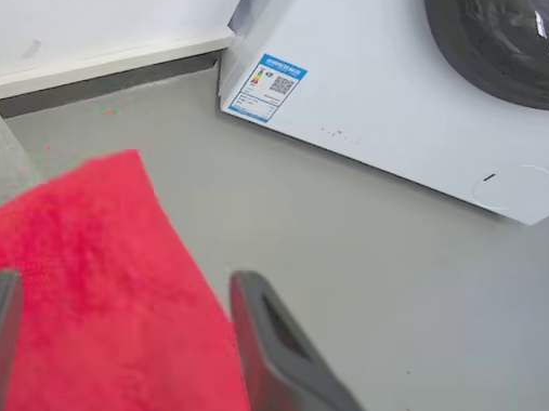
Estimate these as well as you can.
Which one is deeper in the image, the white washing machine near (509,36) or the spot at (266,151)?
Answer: spot at (266,151)
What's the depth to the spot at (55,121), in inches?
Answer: 28.5
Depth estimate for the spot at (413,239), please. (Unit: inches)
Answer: 37.3
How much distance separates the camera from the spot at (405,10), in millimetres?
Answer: 766
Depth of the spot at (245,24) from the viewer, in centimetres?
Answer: 82.9
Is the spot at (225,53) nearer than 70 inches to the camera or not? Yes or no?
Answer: yes
